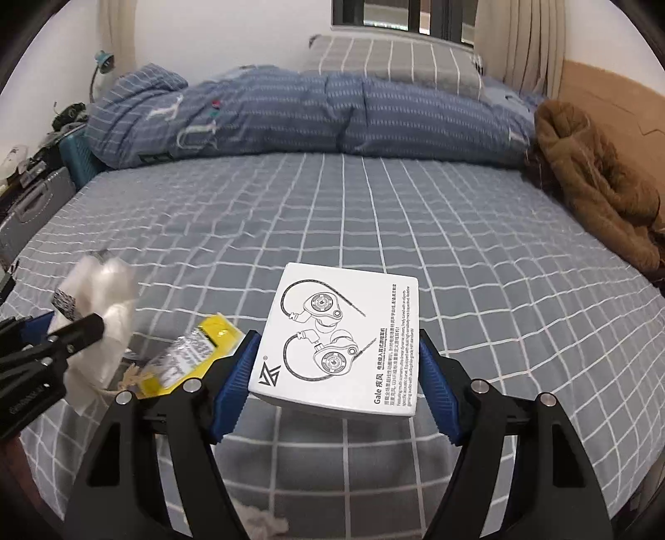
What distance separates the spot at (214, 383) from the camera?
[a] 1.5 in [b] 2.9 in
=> [b] 2.9 in
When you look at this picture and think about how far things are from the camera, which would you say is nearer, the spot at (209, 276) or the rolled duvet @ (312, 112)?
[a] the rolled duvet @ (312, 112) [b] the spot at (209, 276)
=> [b] the spot at (209, 276)
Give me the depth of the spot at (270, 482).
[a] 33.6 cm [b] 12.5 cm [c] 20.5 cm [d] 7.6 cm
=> [b] 12.5 cm
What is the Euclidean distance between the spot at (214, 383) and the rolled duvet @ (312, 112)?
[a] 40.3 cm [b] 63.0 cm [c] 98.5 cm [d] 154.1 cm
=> [b] 63.0 cm
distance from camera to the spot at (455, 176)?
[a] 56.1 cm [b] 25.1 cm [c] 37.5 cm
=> [a] 56.1 cm
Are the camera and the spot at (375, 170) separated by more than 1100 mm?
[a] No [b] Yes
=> [a] No
